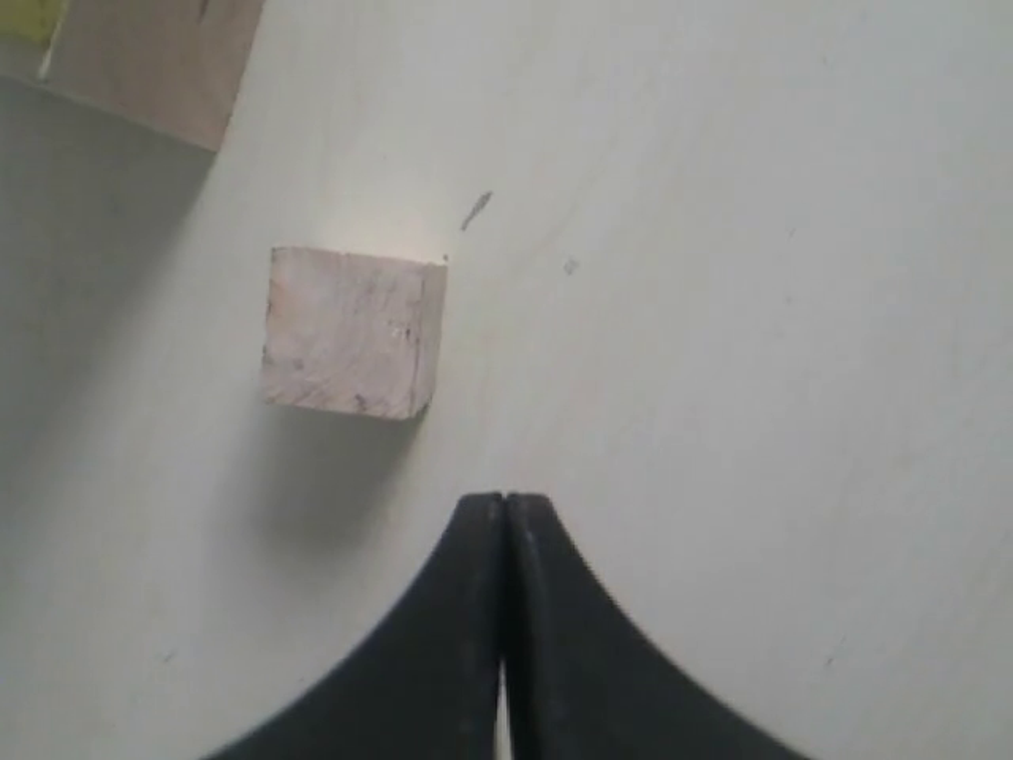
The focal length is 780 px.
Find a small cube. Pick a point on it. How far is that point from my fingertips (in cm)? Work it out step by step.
Where the fingertips would meet: pixel (514, 552), depth ≈ 12.0 cm
Small cube: pixel (353, 320), depth ≈ 19.1 cm
Ahead = object depth - fingertip depth = 19.1 - 12.0 = 7.1 cm
Right of the fingertips ≈ -3.8 cm
Down from the fingertips ≈ -3.8 cm
Straight-line distance = √(ahead² + right² + down²) = √(7.1² + (-3.8)² + (-3.8)²) = 8.9 cm
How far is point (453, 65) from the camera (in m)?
0.225
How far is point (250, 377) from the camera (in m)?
0.235
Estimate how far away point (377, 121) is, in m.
0.227
